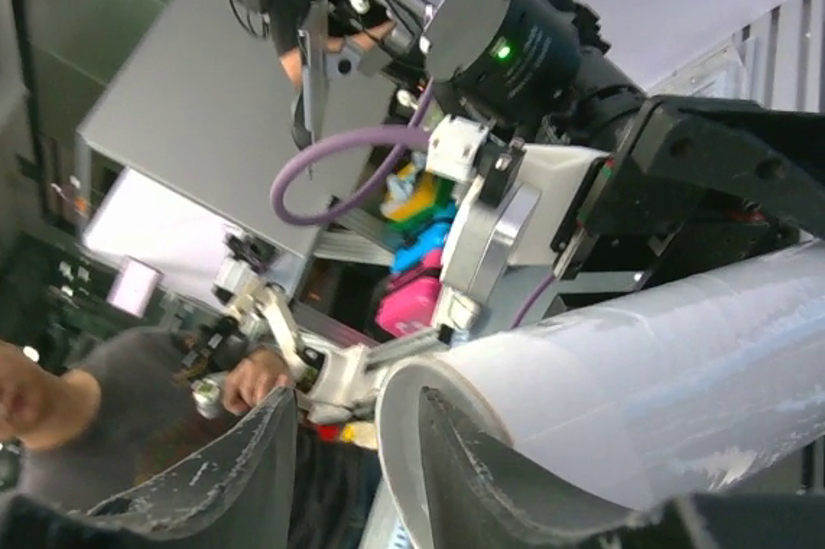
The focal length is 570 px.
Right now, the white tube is 6.0 centimetres from the gripper tips.
